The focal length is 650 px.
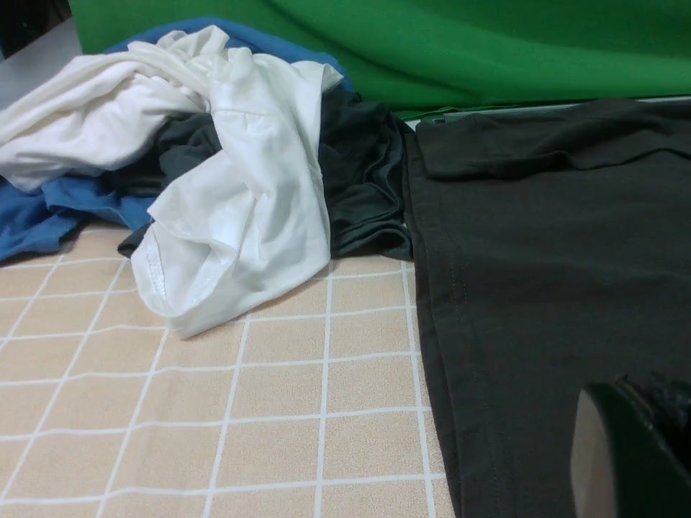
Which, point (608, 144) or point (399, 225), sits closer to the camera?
point (399, 225)

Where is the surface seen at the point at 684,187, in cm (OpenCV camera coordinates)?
(24.2, -5.1, 45.5)

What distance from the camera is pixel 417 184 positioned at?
0.494 meters

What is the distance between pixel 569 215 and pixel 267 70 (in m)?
0.246

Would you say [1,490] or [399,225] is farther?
[399,225]

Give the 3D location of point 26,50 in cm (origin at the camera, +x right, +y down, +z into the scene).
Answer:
(-44.0, -28.9, 93.4)

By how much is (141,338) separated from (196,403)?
2.69 inches

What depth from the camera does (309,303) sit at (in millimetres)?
390

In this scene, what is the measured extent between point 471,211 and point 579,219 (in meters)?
0.073

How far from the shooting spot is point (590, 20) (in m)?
0.581

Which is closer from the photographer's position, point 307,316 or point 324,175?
point 307,316

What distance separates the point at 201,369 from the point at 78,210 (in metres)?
0.197

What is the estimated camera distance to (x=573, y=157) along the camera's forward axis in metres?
0.500

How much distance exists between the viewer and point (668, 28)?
1.904 feet

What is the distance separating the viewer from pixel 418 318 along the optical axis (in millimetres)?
365

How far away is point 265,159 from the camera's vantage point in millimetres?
427

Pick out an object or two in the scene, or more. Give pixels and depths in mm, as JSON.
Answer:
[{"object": "shirt", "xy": [625, 274], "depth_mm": 372}]

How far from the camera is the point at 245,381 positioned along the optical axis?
0.341m
